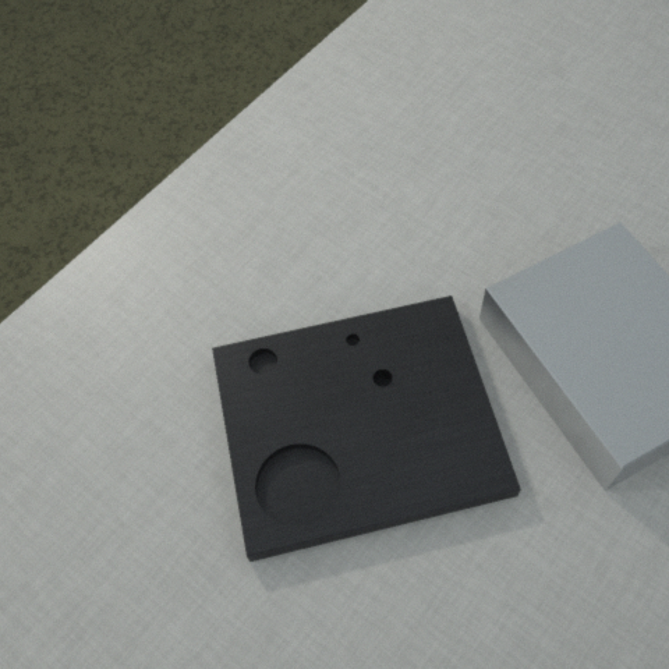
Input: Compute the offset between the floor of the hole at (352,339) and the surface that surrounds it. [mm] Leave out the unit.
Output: 4
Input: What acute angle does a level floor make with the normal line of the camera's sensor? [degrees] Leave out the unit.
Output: 60
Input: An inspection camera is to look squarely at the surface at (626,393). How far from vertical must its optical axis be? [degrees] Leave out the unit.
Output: 0
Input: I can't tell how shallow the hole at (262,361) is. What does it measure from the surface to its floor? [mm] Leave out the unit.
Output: 5
